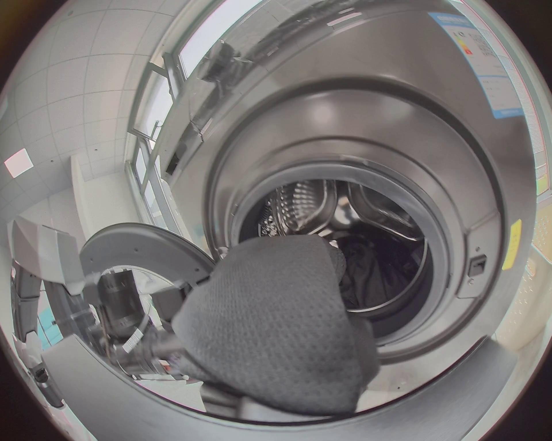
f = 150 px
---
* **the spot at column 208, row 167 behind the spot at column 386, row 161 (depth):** 11.2 cm
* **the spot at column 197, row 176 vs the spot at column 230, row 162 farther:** the spot at column 197, row 176
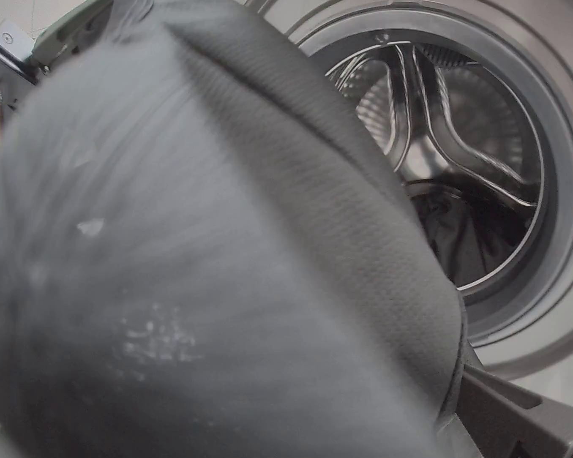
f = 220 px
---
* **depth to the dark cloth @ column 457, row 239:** 24.1 cm
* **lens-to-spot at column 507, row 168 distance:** 26.9 cm
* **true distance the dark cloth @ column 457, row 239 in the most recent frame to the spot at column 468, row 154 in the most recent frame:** 18.6 cm
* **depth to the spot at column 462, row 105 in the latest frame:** 29.0 cm
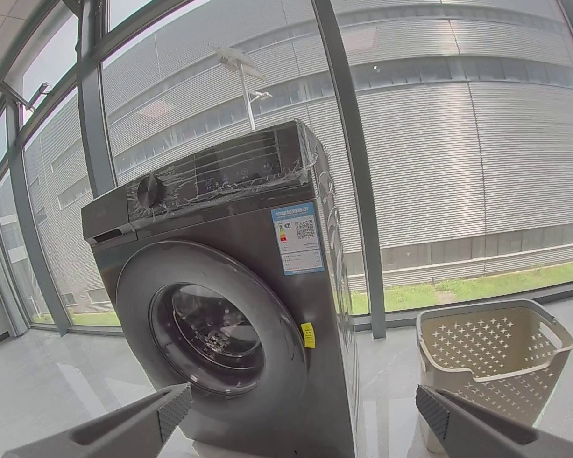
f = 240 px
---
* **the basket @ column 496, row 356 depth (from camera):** 53.3 cm
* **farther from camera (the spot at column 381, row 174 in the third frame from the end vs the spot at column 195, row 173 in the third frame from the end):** the spot at column 195, row 173 in the third frame from the end
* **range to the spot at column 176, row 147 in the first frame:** 24.0 cm
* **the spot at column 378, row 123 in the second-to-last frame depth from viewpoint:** 40.2 cm
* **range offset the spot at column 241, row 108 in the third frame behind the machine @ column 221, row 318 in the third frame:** 63.0 cm
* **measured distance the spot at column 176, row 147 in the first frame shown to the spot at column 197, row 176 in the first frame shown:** 8.8 cm
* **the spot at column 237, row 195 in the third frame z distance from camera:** 38.7 cm
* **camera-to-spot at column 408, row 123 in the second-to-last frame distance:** 34.9 cm
